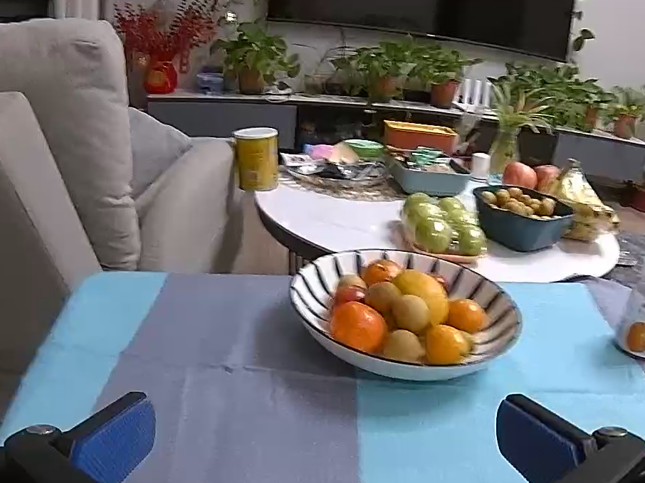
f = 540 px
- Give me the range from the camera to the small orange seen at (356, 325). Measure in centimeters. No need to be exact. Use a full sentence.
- The small orange seen at (356, 325) has a depth from the camera of 37 cm.
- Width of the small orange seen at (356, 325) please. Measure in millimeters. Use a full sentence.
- For the small orange seen at (356, 325), the width is 41 mm.
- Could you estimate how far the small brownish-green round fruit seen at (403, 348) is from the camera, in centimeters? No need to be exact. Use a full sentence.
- Looking through the camera, the small brownish-green round fruit seen at (403, 348) is about 37 cm away.
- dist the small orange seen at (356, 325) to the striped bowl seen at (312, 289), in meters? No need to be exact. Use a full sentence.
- The actual distance between the small orange seen at (356, 325) and the striped bowl seen at (312, 289) is close to 0.08 m.
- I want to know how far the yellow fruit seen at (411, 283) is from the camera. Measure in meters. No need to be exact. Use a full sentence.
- The distance from the camera to the yellow fruit seen at (411, 283) is 0.41 m.
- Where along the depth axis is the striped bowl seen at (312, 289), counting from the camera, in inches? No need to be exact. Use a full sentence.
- Measured from the camera, the striped bowl seen at (312, 289) is 17 in away.
